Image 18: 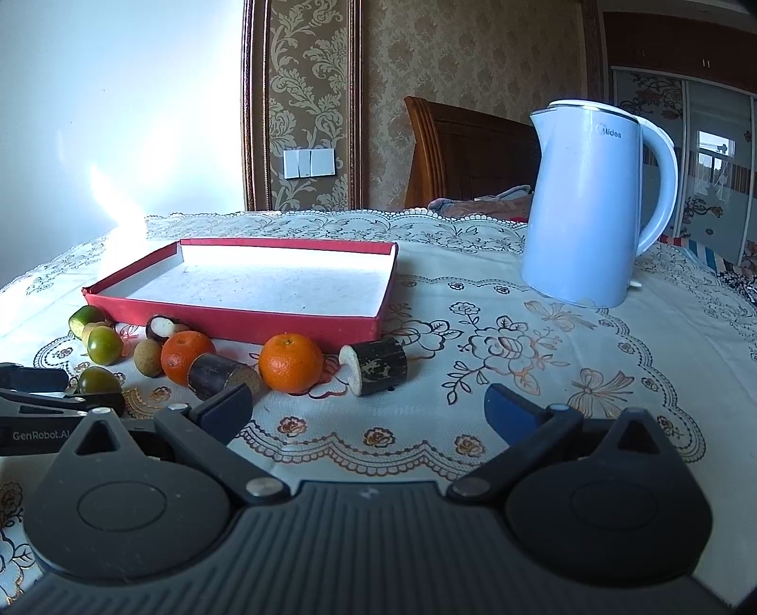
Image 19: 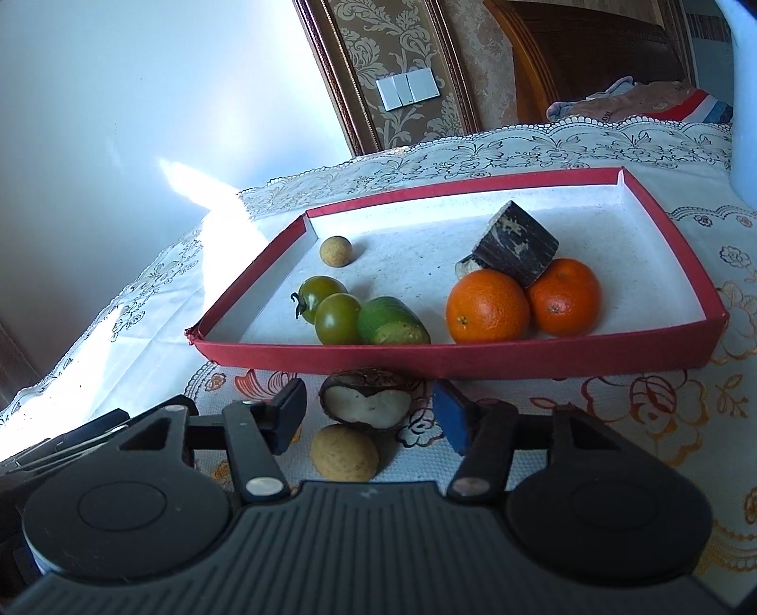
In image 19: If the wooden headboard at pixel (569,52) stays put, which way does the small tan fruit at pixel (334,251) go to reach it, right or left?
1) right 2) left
1
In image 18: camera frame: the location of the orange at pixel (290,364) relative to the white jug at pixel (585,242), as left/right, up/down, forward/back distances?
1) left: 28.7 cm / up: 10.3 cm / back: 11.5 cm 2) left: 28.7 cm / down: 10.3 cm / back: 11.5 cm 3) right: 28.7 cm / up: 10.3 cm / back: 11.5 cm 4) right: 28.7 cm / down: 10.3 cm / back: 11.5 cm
2
